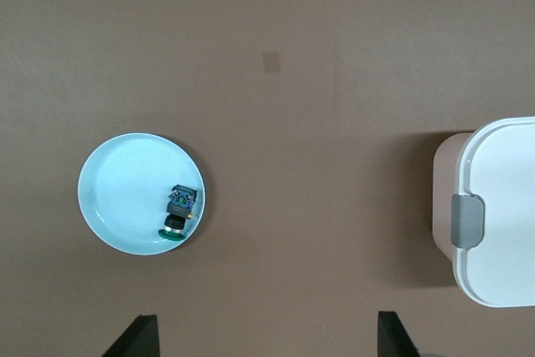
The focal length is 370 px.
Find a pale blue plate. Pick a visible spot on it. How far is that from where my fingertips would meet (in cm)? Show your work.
Where the fingertips would meet: pixel (270, 319), depth: about 16.4 cm
Pale blue plate: pixel (128, 177), depth: about 56.2 cm
Forward = object depth - fingertip depth = 56.2 - 16.4 = 39.8 cm
Right of the fingertips: about -24.1 cm
Down from the fingertips: about -6.5 cm
Total distance = sqrt(forward^2 + right^2 + down^2) = sqrt(39.8^2 + (-24.1)^2 + (-6.5)^2) = 47.0 cm
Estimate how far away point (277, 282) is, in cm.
60.0
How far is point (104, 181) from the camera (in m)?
0.561
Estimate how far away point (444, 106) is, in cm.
57.1
